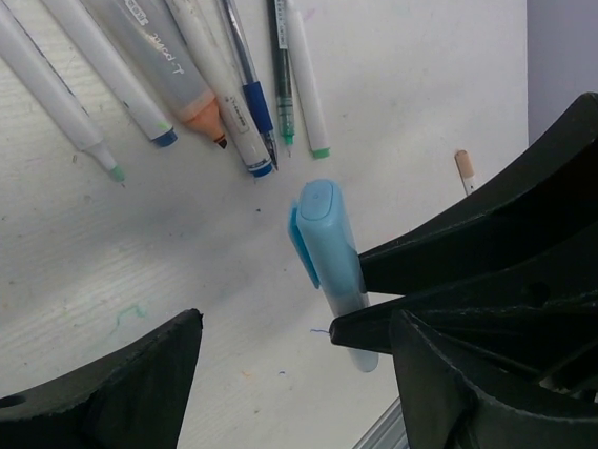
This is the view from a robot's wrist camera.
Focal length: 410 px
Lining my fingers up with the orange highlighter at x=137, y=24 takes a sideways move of 0.073 m left.
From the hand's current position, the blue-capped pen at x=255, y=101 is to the left.
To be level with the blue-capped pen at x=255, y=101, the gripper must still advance 0.141 m.
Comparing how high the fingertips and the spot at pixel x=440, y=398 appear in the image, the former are higher.
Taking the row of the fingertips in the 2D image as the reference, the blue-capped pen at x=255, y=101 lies above it.
